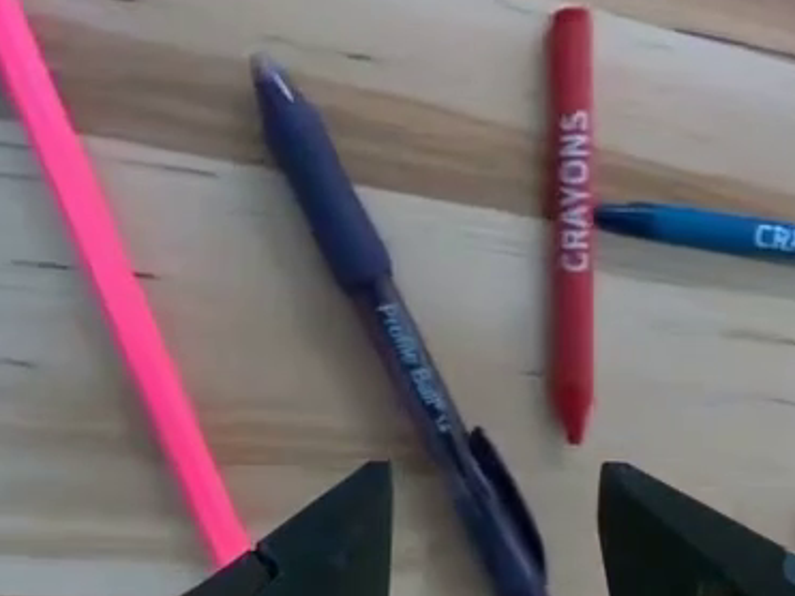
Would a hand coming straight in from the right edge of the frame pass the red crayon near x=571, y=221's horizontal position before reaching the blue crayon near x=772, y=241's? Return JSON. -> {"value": "no"}
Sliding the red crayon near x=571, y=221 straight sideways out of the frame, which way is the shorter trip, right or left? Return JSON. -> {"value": "right"}
